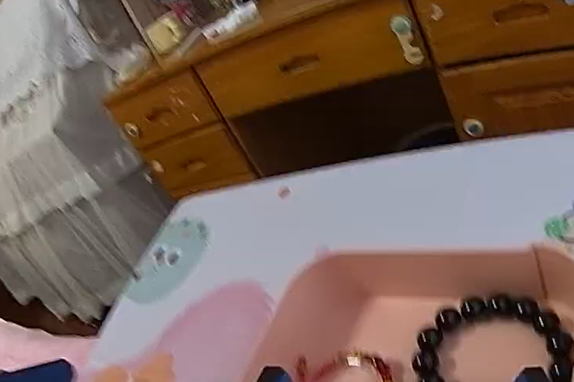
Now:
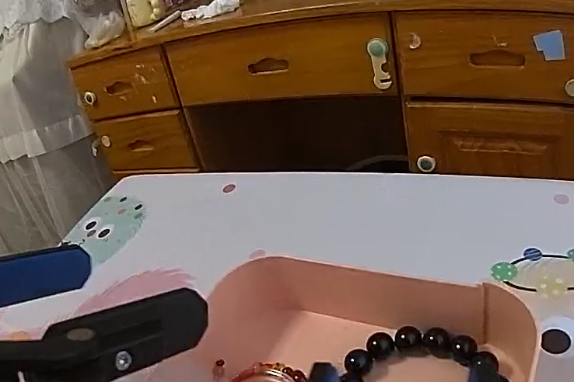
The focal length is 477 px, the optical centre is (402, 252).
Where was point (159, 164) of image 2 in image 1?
[216, 178]
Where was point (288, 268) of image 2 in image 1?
[351, 261]
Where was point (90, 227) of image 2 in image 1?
[159, 254]
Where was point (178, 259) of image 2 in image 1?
[247, 270]
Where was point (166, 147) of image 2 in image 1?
[219, 160]
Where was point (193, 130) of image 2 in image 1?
[241, 140]
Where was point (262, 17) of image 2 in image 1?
[282, 19]
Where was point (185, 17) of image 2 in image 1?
[207, 34]
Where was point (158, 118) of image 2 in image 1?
[204, 135]
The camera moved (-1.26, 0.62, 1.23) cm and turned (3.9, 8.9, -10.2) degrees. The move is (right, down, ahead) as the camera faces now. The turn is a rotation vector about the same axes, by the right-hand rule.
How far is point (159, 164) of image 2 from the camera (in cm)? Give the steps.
Match in image 1: (216, 178)
Lens distortion: too large to triangulate
Estimated depth ≈ 104.4 cm
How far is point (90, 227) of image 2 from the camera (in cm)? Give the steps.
Match in image 1: (159, 254)
Lens distortion: too large to triangulate
Estimated depth ≈ 41.0 cm
